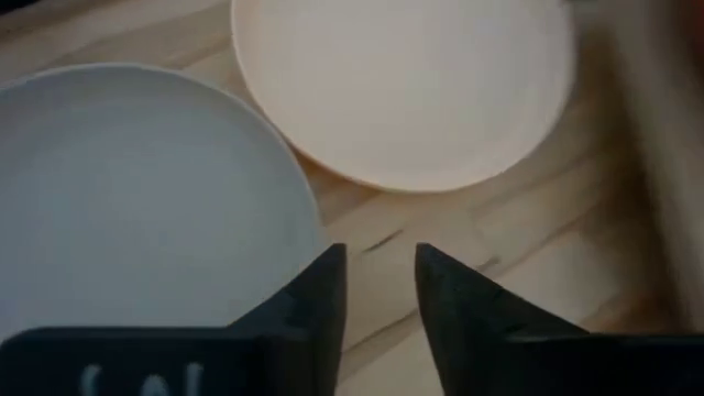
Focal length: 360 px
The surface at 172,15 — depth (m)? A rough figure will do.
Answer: 0.18 m.
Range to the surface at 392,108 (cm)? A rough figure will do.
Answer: 19 cm.
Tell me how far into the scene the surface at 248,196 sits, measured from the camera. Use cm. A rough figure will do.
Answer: 17 cm.
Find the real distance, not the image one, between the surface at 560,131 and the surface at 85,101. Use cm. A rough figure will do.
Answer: 25 cm.
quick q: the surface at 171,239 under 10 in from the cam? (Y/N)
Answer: Y.
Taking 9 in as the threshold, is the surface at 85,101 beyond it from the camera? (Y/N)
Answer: N.
